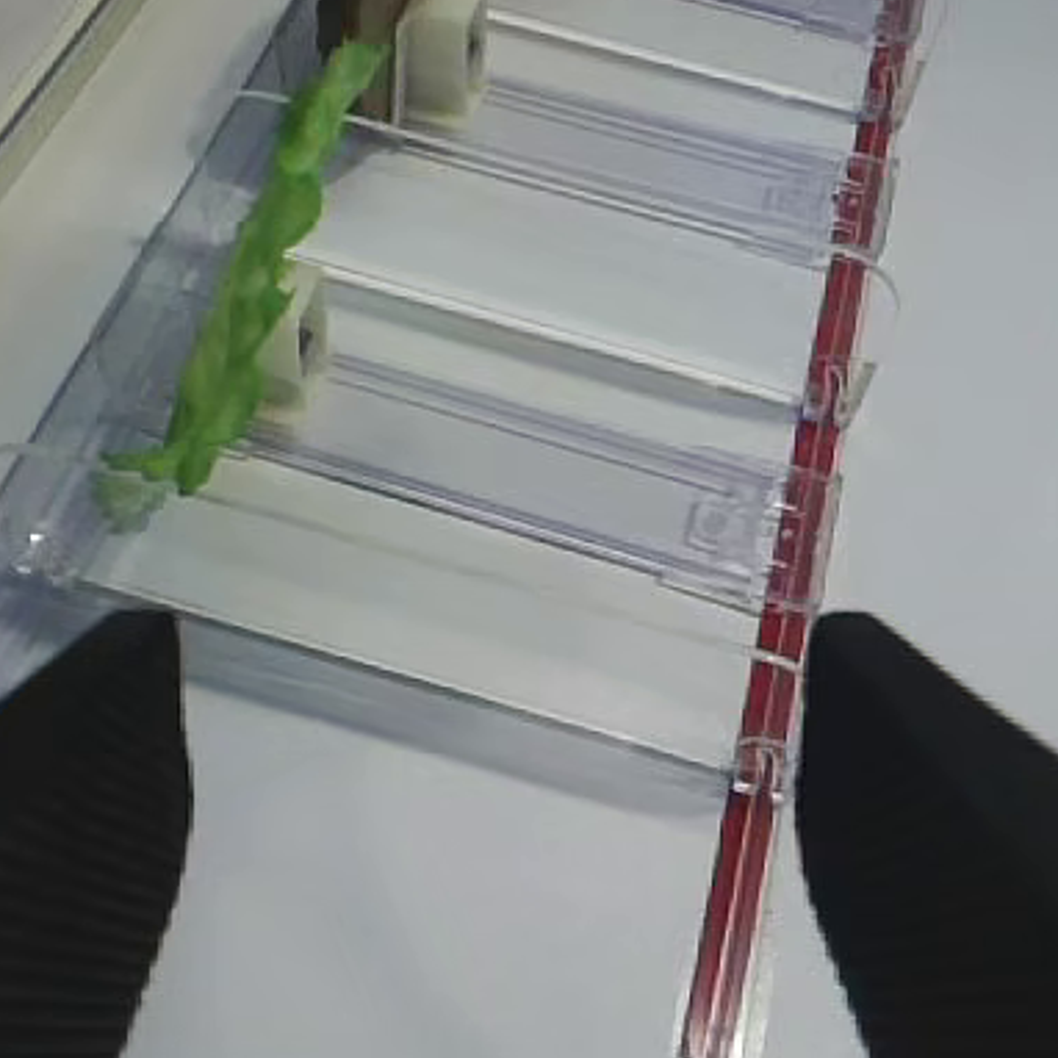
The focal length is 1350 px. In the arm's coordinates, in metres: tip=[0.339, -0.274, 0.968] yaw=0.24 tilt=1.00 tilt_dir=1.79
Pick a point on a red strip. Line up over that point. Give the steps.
Red strip: at (713, 1031)
Where the gripper would land: (461, 1043)
Offset right in the picture ≈ 0.049 m
Offset up in the picture ≈ 0.002 m
Picture right, in the arm's axes = (cos(yaw), sin(yaw)) = (cos(0.24), sin(0.24)) = (0.971, 0.238)
Picture up, in the arm's axes = (-sin(yaw), cos(yaw)) = (-0.238, 0.971)
Move = offset right × picture right + offset up × picture up = 0.049 × (0.971, 0.238) + 0.002 × (-0.238, 0.971) = (0.047, 0.014) m
New position = tip + move = (0.339, -0.274) + (0.047, 0.014) = (0.386, -0.260) m
Distance to move = √(0.047² + 0.014²) = 0.049 m
Already lined up (within 0.02 m)? 0.049 ≥ 0.02, so no
